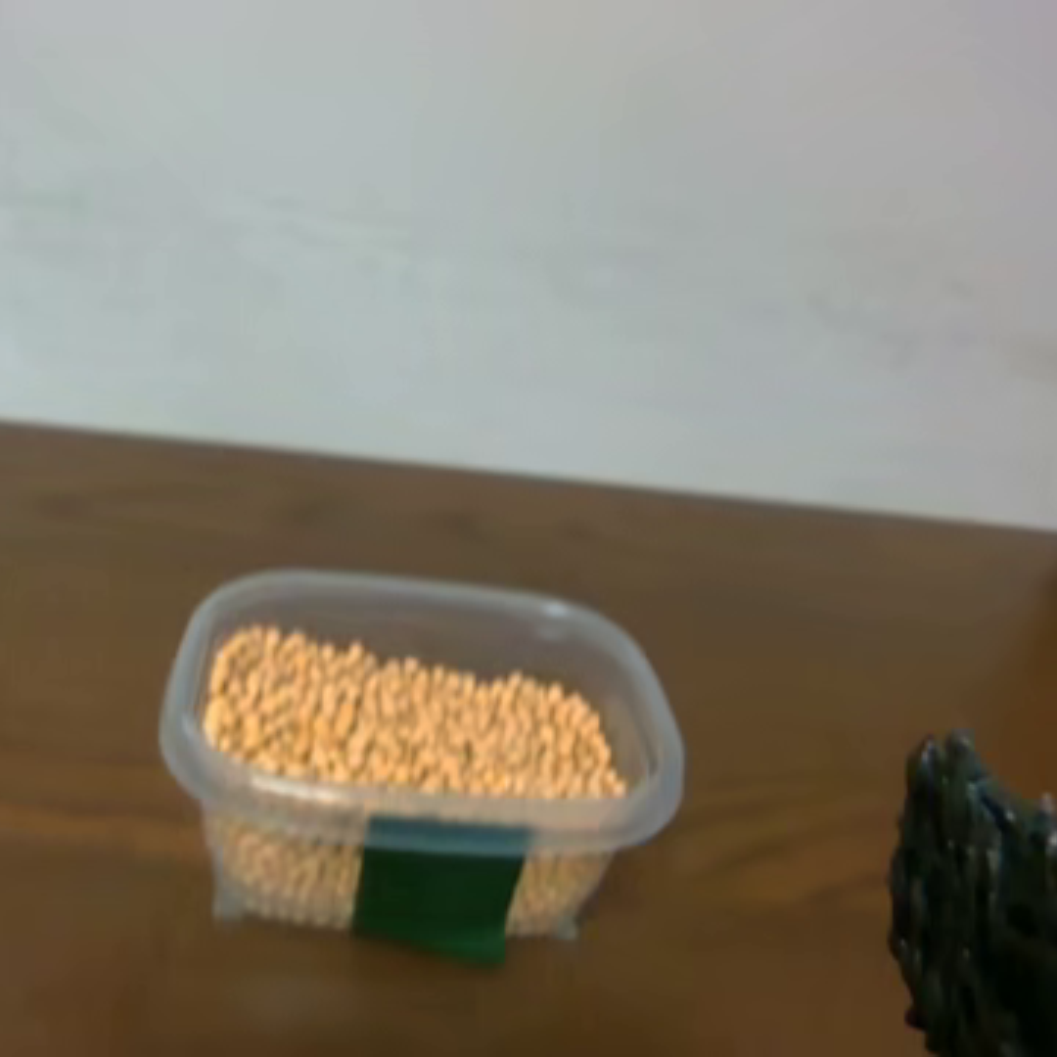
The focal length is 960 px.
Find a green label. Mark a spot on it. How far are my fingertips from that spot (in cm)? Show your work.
Where the fingertips would meet: pixel (399, 873), depth ≈ 9.5 cm
Green label: pixel (433, 896), depth ≈ 27.9 cm
Forward = object depth − fingertip depth = 27.9 − 9.5 = 18.4 cm
Right of the fingertips ≈ 0.9 cm
Down from the fingertips ≈ 7.5 cm
Distance = √(forward² + right² + down²) = √(18.4² + 0.9² + 7.5²) = 19.9 cm
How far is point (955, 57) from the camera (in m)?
0.534
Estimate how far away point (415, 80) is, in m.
0.529
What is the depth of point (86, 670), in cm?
39.9
